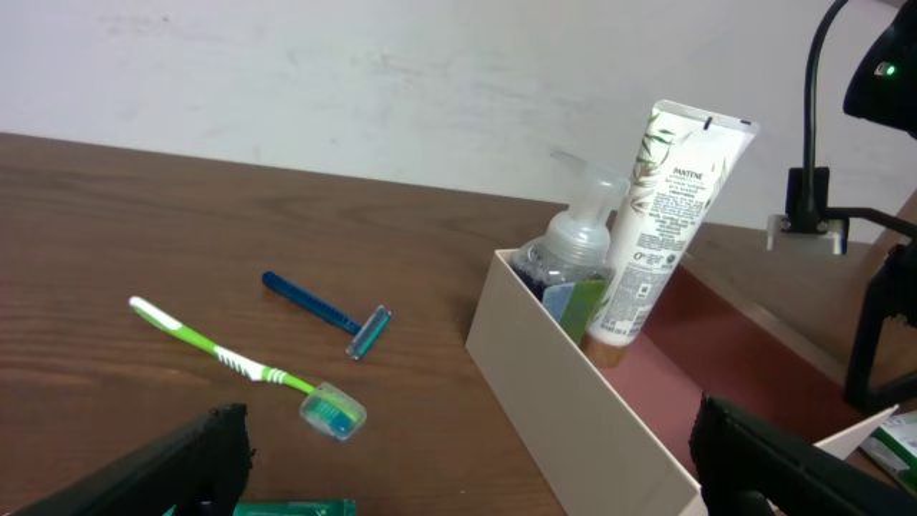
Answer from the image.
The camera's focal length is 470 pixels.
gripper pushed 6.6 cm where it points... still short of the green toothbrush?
yes

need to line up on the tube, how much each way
15.0 cm right, 1.0 cm up

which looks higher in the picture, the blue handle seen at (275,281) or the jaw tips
the blue handle seen at (275,281)

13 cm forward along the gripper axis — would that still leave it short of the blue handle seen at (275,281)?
yes

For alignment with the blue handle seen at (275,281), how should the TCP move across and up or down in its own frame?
15.3 cm left, 11.2 cm down

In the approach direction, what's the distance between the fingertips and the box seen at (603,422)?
10.8 cm

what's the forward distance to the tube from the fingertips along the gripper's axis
23.0 cm

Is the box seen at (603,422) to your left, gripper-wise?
no

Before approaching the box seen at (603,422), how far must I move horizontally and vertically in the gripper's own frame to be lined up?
7.4 cm right, 10.9 cm down

